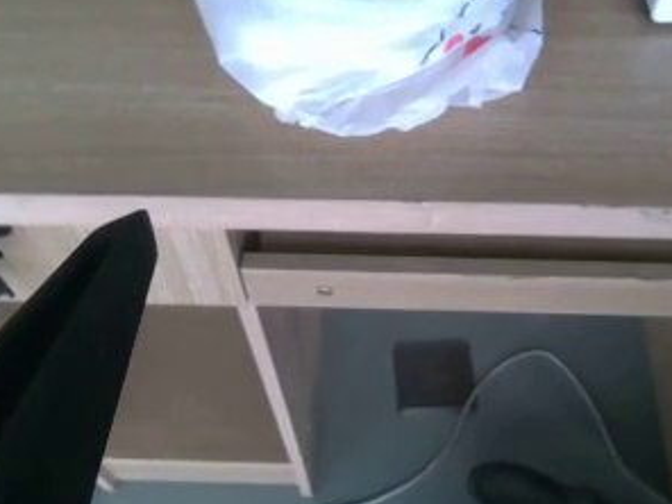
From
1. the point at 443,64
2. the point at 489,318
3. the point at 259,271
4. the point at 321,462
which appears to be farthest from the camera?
the point at 489,318

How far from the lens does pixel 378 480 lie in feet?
3.341

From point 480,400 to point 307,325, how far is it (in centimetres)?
30.5

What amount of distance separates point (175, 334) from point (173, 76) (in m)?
0.620

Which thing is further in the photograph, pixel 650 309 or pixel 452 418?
pixel 452 418

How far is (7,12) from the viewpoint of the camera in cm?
50.8

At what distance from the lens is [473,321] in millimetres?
1142

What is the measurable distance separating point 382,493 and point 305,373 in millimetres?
238

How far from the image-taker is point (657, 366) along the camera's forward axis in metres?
1.061

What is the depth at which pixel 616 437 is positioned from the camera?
1.030m

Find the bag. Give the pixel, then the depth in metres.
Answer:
(368, 35), 0.387 metres

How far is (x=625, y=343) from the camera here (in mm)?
1108

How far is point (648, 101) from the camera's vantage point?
445 millimetres

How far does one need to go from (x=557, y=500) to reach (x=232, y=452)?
0.424 meters

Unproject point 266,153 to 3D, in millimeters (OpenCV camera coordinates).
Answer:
(-38, -55, 430)

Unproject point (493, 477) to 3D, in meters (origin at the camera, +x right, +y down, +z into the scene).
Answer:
(0.214, 0.304, 0.992)

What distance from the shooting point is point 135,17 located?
1.646 feet

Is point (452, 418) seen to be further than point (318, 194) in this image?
Yes

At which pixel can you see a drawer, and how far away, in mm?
[595,269], 497 mm
